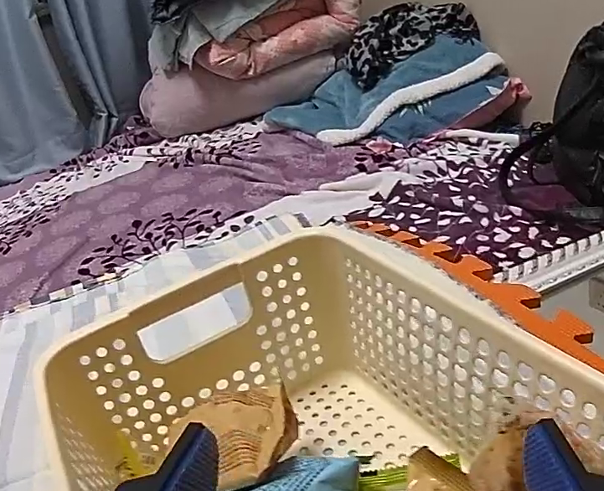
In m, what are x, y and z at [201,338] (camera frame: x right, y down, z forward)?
(-0.086, 0.077, 0.427)

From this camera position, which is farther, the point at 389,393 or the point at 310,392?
the point at 310,392

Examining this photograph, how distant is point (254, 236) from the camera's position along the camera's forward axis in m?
0.782

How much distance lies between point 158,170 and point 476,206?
0.748 metres

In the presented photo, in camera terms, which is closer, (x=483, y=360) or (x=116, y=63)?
(x=483, y=360)

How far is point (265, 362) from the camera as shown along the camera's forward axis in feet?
1.046

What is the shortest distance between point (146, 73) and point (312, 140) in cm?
76.4

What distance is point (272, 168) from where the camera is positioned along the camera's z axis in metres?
1.018

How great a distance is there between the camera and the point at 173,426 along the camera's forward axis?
11.53 inches

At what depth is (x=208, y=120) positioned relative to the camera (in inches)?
53.18

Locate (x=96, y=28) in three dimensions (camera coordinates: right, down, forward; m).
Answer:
(-0.642, -0.667, 1.400)

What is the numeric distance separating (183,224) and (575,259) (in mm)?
645

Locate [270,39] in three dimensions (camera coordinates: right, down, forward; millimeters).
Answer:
(-95, -542, 1288)

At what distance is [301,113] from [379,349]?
102.6 centimetres

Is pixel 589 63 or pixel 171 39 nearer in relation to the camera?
pixel 589 63

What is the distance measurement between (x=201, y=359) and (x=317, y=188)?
63.2cm

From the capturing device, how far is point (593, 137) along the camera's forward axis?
2.203 feet

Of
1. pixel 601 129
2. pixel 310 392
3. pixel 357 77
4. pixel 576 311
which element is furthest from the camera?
pixel 357 77

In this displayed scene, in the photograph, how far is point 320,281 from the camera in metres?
0.318

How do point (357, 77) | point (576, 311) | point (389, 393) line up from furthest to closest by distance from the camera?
point (357, 77) > point (576, 311) > point (389, 393)

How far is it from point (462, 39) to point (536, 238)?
26.71 inches

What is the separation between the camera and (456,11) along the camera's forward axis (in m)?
1.165

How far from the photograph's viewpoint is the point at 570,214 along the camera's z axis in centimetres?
66.0
